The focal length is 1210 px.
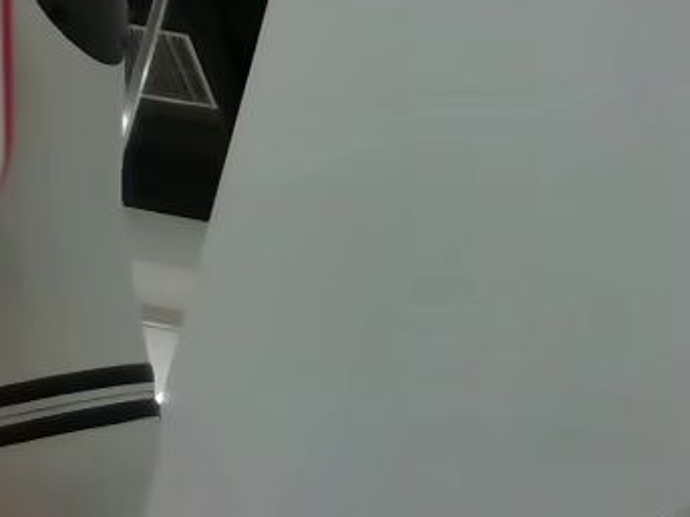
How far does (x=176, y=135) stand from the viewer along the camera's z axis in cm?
465.6

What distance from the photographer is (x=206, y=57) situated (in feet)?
15.712

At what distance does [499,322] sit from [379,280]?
9.4 cm

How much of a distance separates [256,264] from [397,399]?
14.7 centimetres

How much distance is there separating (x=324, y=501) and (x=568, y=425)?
17.9cm

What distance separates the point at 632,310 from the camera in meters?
0.875

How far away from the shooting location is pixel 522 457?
33.07 inches

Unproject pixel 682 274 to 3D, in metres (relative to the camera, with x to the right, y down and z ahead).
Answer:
(0.249, 0.012, 0.883)

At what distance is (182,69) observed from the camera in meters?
4.776

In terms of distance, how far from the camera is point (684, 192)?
906 millimetres

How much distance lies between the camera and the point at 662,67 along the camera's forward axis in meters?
0.941

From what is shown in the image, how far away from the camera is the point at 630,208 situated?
904 mm

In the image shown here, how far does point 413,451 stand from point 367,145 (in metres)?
0.241

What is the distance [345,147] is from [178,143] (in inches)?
148.71

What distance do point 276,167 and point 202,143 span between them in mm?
3755

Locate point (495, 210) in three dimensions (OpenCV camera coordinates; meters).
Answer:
(0.113, -0.037, 0.911)

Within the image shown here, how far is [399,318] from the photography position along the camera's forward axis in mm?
885

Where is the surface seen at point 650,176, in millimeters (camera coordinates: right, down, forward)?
(231, -63, 912)
